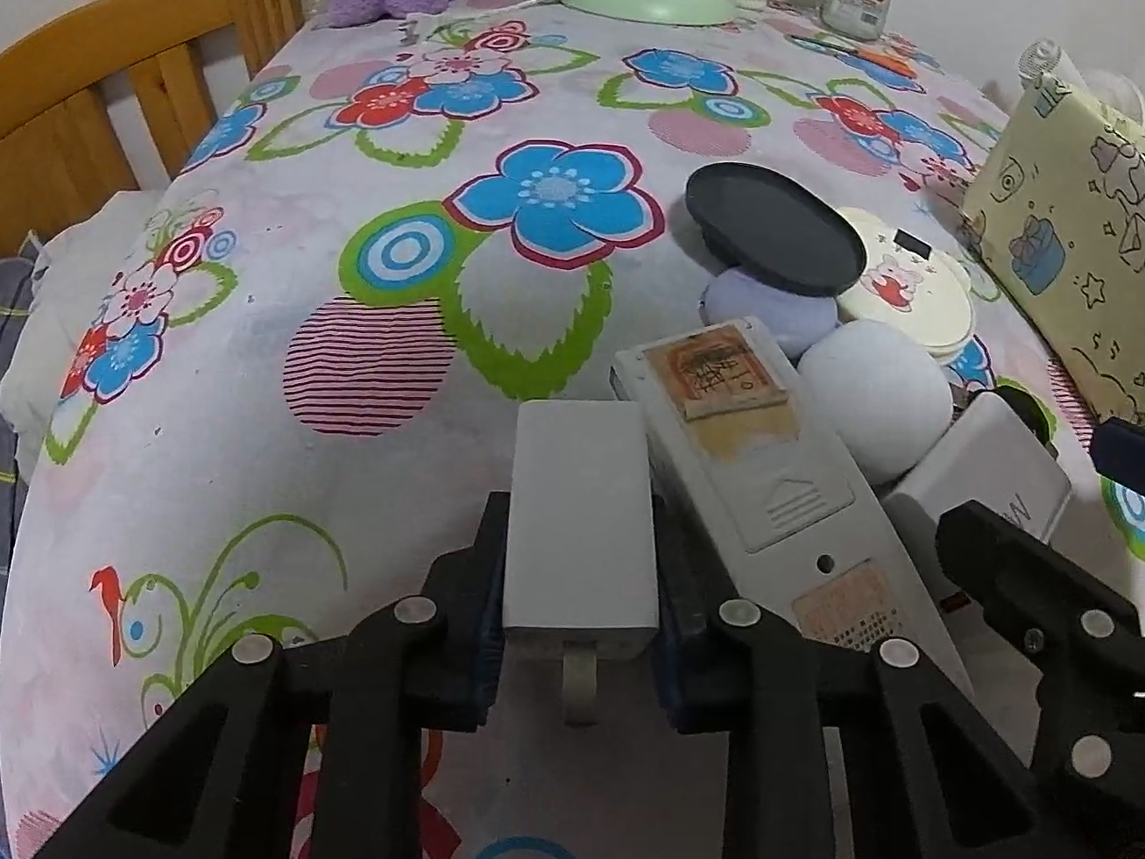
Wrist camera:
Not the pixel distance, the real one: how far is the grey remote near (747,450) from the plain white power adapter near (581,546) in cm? 5.1 cm
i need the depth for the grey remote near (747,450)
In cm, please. 11.8 cm
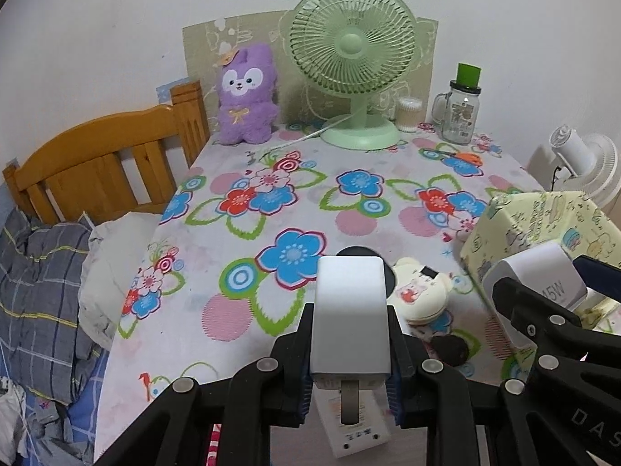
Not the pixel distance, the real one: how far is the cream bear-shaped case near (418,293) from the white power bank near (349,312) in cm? 19.9 cm
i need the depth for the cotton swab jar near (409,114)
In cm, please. 58.2 cm
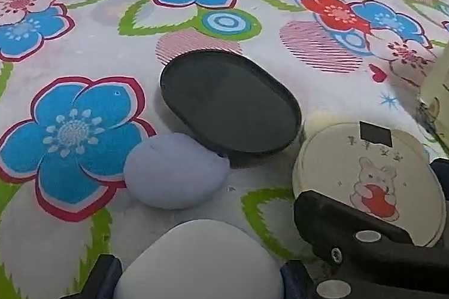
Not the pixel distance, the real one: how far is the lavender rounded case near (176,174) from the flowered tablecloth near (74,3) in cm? 19.4 cm
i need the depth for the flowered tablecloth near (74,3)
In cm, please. 26.2 cm
